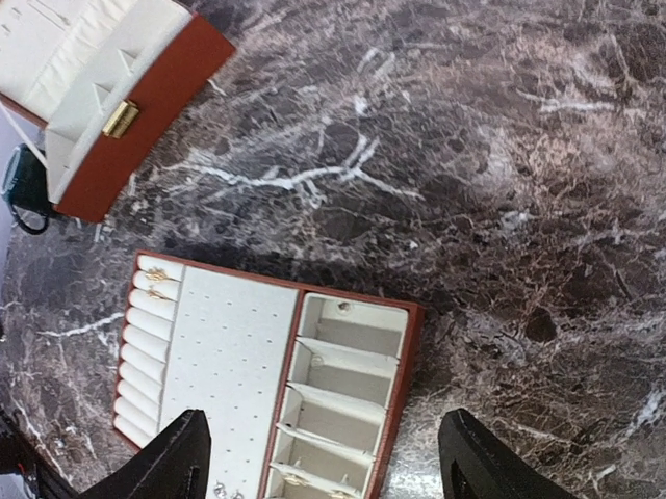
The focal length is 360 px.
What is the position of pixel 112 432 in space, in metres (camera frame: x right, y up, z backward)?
(-0.197, -0.171, -0.264)

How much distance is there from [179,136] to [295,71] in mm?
123

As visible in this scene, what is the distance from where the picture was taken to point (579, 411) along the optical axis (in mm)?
129

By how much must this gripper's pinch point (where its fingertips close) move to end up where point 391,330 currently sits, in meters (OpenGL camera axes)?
(0.034, 0.011, -0.082)

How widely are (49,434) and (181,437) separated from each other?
1.467 ft

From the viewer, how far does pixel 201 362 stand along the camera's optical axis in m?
0.202

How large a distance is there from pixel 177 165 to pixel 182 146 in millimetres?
19

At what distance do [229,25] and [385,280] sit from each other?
305 mm

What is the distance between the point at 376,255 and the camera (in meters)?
0.193

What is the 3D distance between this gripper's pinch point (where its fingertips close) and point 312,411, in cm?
10.1

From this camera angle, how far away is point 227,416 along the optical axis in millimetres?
186

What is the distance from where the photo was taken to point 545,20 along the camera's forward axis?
17.2cm

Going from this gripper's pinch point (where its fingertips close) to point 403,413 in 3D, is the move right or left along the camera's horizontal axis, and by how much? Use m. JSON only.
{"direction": "right", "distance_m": 0.041}

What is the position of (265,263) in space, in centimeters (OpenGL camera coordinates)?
(-3.6, -0.8, -22.4)

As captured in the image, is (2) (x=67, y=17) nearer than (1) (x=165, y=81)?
No

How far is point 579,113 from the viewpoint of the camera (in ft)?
0.511

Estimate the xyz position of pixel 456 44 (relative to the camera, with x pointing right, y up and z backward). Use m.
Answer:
(0.088, 0.136, -0.197)

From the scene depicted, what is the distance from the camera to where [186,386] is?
0.668ft

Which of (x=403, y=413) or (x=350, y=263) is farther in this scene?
(x=350, y=263)

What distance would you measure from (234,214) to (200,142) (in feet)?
0.279

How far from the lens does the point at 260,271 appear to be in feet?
0.736

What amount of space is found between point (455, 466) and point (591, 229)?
136 millimetres

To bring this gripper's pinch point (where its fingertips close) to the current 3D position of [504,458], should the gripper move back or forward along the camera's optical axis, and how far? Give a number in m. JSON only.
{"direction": "back", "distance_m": 0.030}

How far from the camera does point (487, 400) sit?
0.152 metres

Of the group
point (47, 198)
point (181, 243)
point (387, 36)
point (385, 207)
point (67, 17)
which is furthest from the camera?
point (47, 198)

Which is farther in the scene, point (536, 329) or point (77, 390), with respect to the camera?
point (77, 390)

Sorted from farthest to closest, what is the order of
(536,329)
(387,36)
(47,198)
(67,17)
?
(47,198), (67,17), (387,36), (536,329)
